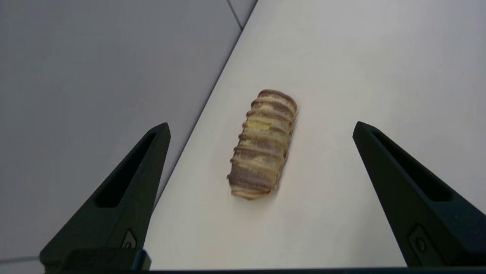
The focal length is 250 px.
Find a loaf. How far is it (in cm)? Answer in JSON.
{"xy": [264, 144], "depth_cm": 30.4}
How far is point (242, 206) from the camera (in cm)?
34.1
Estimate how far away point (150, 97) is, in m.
0.334
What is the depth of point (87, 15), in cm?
24.6
